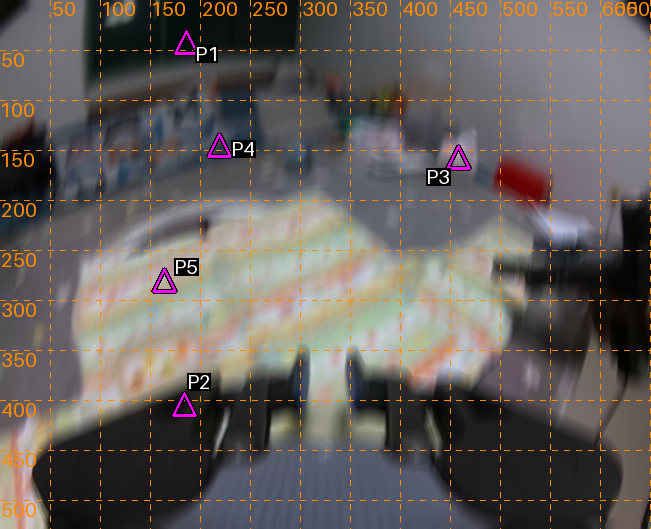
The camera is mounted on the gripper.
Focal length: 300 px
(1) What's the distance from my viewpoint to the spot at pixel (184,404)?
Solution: 0.08 m.
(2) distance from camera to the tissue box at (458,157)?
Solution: 0.55 m.
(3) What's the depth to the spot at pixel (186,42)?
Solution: 1.81 m.
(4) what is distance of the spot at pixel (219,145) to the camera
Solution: 1.69 m.
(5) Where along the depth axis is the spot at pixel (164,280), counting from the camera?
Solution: 0.28 m.
